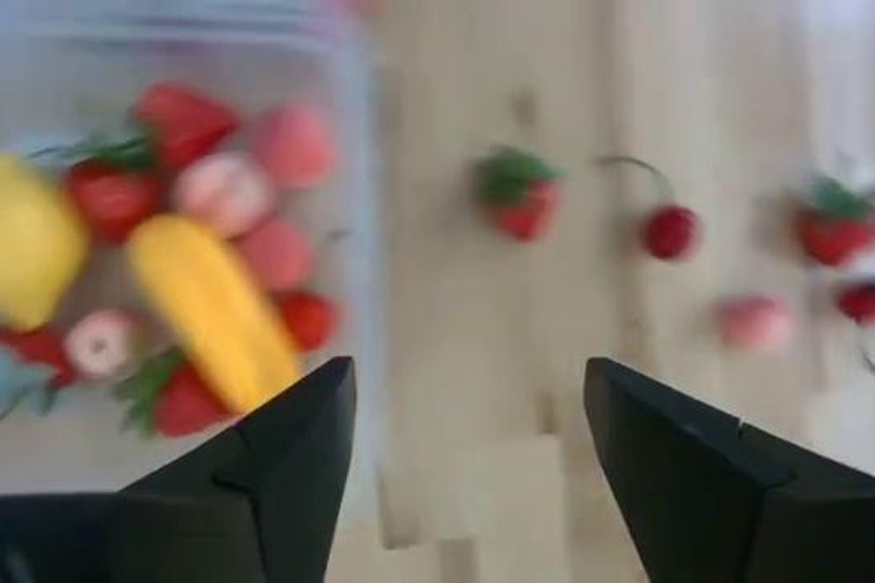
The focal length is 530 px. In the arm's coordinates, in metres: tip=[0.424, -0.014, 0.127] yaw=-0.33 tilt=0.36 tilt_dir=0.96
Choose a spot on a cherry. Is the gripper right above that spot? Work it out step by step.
Cherry: pixel (668, 230)
Spot straight below the gripper: (427, 328)
Gap right in the picture ≈ 0.106 m
Gap up in the picture ≈ 0.044 m
Picture right, in the arm's axes = (cos(yaw), sin(yaw)) = (cos(-0.33), sin(-0.33)) = (0.946, -0.324)
Picture up, in the arm's axes = (-sin(yaw), cos(yaw)) = (0.324, 0.946)
Move = gap right · picture right + gap up · picture up = 0.106 · (0.946, -0.324) + 0.044 · (0.324, 0.946) = (0.115, 0.007) m
New position = tip + move = (0.424, -0.014) + (0.115, 0.007) = (0.539, -0.007) m
Length of the move = √(0.115² + 0.007²) = 0.115 m
Lined up (within 0.02 m)? 0.115 ≥ 0.02, so no
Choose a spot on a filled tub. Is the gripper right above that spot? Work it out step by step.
Filled tub: pixel (350, 193)
Spot straight below the gripper: (427, 328)
Gap right in the picture ≈ -0.034 m
Gap up in the picture ≈ 0.060 m
Picture right, in the arm's axes = (cos(yaw), sin(yaw)) = (cos(-0.33), sin(-0.33)) = (0.946, -0.324)
Picture up, in the arm's axes = (-sin(yaw), cos(yaw)) = (0.324, 0.946)
Move = gap right · picture right + gap up · picture up = -0.034 · (0.946, -0.324) + 0.060 · (0.324, 0.946) = (-0.013, 0.068) m
New position = tip + move = (0.424, -0.014) + (-0.013, 0.068) = (0.411, 0.054) m
Length of the move = √((-0.013)² + 0.068²) = 0.069 m
Lined up (within 0.02 m)? 0.069 ≥ 0.02, so no
